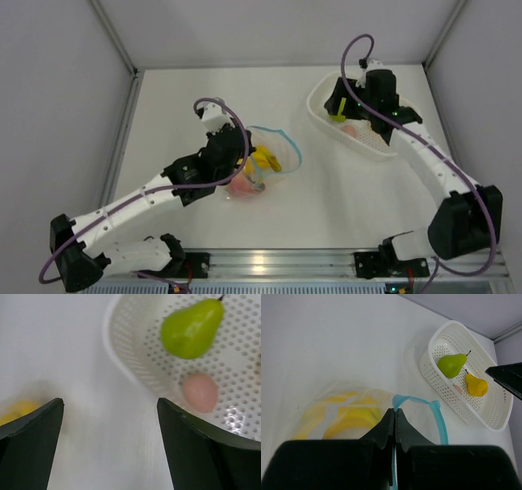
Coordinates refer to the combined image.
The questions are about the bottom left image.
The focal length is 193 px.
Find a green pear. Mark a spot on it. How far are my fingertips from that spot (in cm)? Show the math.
Where the fingertips would meet: pixel (110, 401), depth ~ 14.9 cm
Green pear: pixel (193, 328), depth ~ 25.2 cm
Ahead = object depth - fingertip depth = 25.2 - 14.9 = 10.3 cm
Right of the fingertips ~ 10.6 cm
Down from the fingertips ~ -8.2 cm
Total distance = sqrt(ahead**2 + right**2 + down**2) = sqrt(10.3**2 + 10.6**2 + (-8.2)**2) = 16.9 cm
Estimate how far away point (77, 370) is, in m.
0.388
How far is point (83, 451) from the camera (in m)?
0.368
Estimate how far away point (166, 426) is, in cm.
12.6
